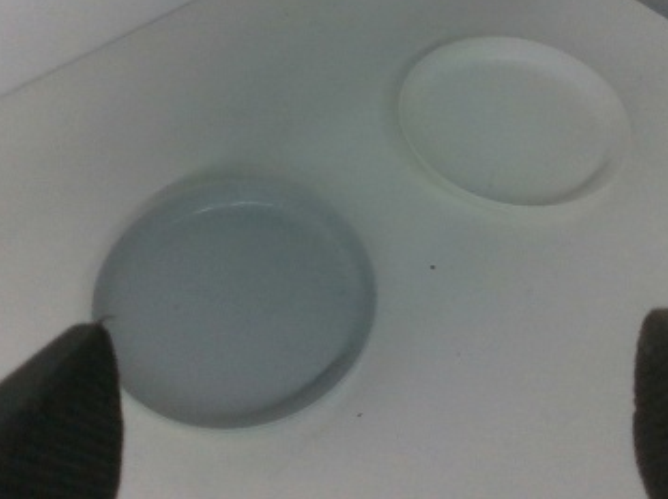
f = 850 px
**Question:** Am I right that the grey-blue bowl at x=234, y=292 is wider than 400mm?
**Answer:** no

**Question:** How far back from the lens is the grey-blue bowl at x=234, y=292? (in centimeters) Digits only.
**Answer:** 60.3

